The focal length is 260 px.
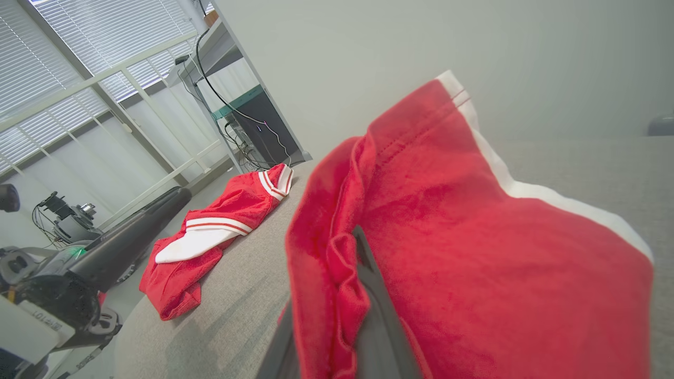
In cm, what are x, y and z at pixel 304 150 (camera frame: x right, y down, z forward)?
(-13.4, -25.1, 107.4)

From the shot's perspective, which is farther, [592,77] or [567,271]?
[592,77]

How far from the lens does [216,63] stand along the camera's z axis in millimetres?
1210

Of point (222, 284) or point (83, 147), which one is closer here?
point (222, 284)

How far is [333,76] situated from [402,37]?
0.23 m

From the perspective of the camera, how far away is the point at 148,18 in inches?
86.64

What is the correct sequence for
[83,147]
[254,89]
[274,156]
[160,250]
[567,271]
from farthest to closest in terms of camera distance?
1. [83,147]
2. [274,156]
3. [254,89]
4. [160,250]
5. [567,271]

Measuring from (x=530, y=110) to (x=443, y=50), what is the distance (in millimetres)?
207

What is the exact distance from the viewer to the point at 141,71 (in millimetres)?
2206

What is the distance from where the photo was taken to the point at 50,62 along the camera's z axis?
191.0cm

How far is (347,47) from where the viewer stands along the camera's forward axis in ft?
2.10

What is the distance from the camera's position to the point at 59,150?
2.07 m

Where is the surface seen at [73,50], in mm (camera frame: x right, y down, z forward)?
(-2131, -1305, 1975)

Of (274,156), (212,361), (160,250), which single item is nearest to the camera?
(212,361)

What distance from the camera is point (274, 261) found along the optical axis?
299 mm

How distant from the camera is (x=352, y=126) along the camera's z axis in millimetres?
815

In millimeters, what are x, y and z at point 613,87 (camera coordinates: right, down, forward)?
(443, -198, 389)

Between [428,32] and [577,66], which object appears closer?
[577,66]

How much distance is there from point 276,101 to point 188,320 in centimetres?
84.5

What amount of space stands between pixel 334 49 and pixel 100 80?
252.4 cm

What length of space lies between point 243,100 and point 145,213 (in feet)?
5.63

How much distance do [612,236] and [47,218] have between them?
9.782 ft

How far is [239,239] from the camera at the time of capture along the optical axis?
393 millimetres
